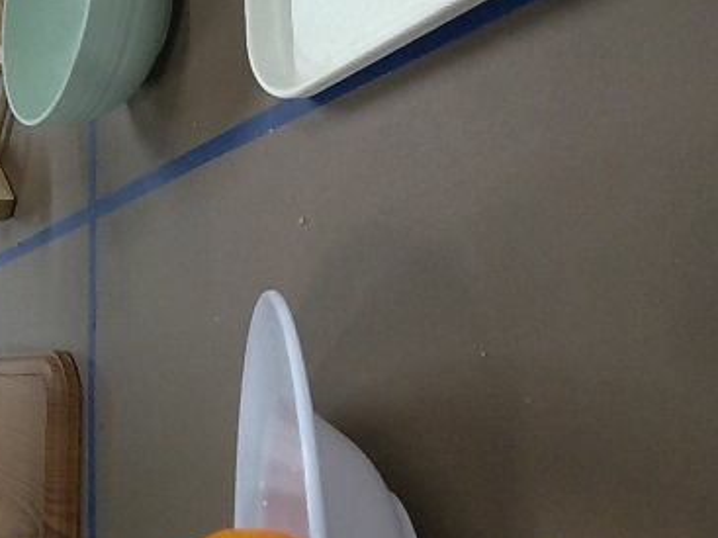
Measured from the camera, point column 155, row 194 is forty-five centimetres away.
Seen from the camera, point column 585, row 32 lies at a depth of twenty-five centimetres.
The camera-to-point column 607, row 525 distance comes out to twenty-three centimetres.
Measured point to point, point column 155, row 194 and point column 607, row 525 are twenty-nine centimetres apart.
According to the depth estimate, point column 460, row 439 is twenty-seven centimetres from the camera.
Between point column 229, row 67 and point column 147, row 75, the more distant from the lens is point column 147, row 75.
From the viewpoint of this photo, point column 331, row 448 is twenty-two centimetres away.
